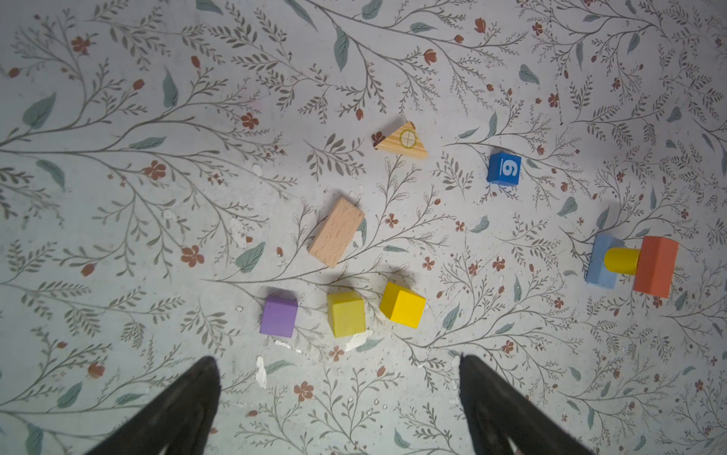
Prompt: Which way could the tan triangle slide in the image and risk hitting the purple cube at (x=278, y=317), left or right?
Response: Left

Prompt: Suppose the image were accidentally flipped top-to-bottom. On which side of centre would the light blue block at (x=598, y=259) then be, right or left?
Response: Right

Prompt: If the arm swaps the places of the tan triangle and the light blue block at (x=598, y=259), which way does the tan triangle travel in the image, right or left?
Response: Right

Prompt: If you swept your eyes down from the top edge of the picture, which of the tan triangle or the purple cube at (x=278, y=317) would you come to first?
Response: The tan triangle

